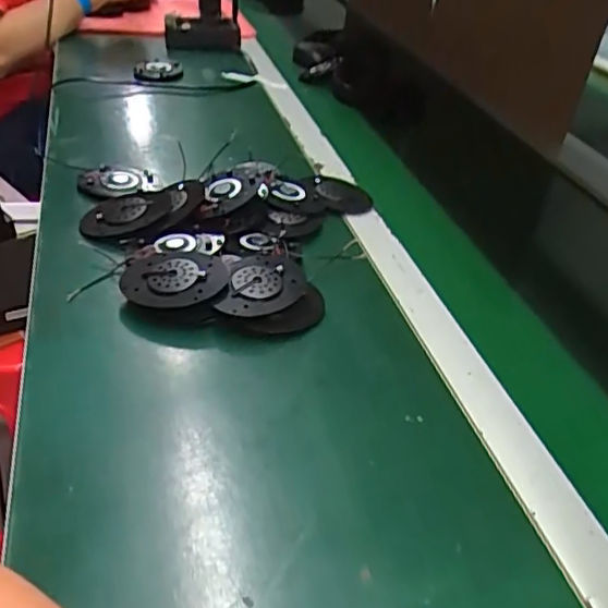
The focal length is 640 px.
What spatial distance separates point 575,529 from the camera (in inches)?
15.34

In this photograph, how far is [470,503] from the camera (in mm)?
395

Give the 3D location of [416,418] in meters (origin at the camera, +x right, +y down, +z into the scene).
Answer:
(0.078, 0.080, 0.447)

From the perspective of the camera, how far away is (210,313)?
1.612 feet

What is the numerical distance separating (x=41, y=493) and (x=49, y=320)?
0.16m

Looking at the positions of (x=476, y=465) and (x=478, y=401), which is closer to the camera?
(x=476, y=465)

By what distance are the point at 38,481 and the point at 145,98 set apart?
0.62 meters

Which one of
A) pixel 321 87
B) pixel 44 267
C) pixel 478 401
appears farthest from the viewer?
pixel 321 87

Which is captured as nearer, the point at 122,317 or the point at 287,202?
the point at 122,317

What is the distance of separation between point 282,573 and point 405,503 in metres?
0.09

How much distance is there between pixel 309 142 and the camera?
0.82 metres

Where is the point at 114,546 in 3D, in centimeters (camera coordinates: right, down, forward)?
(-10.3, 13.2, 34.9)

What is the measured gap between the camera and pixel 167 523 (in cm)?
36.4

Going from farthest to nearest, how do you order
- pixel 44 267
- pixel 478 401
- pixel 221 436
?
pixel 44 267
pixel 478 401
pixel 221 436

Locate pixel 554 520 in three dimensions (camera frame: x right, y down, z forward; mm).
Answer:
(153, 132, 393)

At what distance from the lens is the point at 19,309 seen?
0.82 meters

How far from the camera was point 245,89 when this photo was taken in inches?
36.70

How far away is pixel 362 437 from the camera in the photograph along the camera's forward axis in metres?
0.43

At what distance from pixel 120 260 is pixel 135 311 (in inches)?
2.79

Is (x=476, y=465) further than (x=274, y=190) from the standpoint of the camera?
No

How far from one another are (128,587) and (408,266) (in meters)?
0.39

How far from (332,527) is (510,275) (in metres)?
1.00

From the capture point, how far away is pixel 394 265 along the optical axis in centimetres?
61.1
